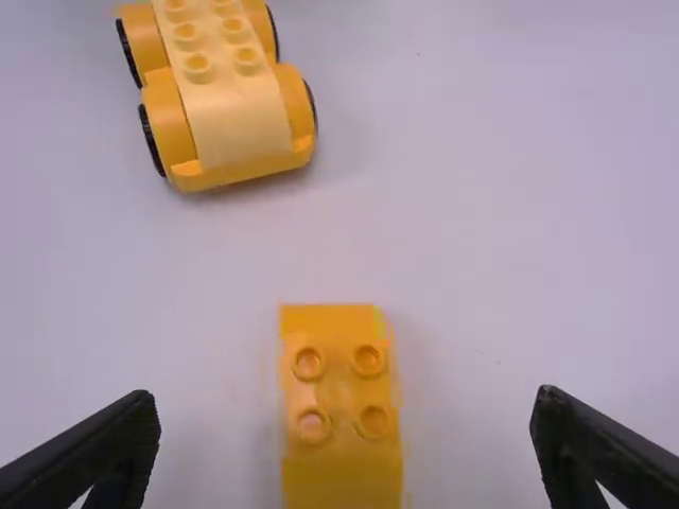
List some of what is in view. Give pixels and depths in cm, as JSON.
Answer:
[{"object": "small orange-yellow plastic block", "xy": [340, 408], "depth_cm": 10.2}]

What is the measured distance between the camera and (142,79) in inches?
6.21

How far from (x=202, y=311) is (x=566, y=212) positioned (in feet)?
0.505

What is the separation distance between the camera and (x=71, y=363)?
0.418ft

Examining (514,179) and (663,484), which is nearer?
(663,484)

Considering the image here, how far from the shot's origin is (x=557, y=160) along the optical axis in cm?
19.3

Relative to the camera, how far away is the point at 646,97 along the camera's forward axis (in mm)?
223

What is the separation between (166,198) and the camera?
0.519 feet

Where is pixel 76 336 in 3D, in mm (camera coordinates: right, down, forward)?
(-84, 25, 131)

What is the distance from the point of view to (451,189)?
0.581ft

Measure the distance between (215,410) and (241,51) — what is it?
4.63 inches

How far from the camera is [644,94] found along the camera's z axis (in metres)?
0.224

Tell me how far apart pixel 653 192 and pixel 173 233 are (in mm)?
211

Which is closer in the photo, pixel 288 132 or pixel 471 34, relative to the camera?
pixel 288 132

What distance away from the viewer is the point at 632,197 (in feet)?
0.615

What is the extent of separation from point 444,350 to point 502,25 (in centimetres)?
19.9

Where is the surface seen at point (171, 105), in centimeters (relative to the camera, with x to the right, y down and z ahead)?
(-5.4, -4.9, 13.2)

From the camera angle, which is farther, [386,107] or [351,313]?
[386,107]
